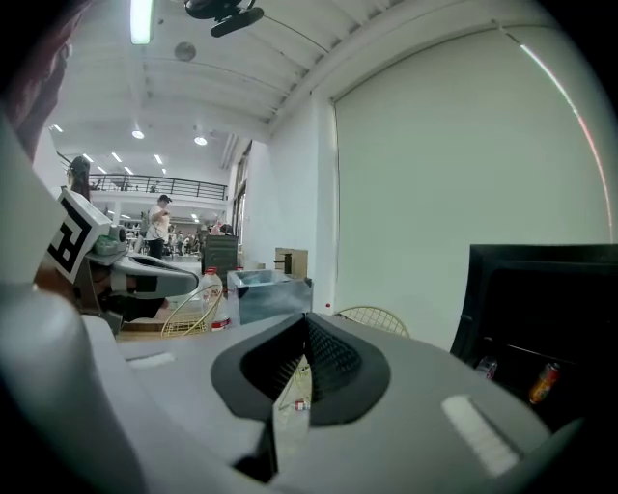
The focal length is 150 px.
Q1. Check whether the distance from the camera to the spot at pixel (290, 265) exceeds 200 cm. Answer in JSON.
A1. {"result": false}

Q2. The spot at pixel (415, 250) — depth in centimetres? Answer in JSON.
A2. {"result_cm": 69.4}

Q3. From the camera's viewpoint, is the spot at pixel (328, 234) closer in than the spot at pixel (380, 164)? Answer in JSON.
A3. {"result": false}

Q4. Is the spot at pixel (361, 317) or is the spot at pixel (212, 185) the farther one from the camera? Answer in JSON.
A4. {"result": "spot at pixel (212, 185)"}

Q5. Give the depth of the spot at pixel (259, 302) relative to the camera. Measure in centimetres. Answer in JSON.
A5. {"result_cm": 75.7}

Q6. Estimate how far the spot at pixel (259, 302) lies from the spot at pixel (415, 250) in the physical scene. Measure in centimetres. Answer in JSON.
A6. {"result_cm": 91.6}

